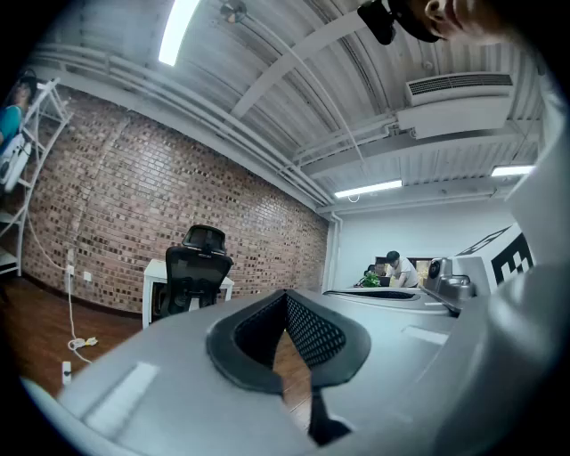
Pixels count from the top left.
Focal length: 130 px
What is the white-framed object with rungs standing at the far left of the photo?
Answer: Ladder
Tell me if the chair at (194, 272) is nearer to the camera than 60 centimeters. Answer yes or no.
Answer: No
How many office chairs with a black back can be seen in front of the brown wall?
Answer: There is one office chair.
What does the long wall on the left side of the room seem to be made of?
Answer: Brick
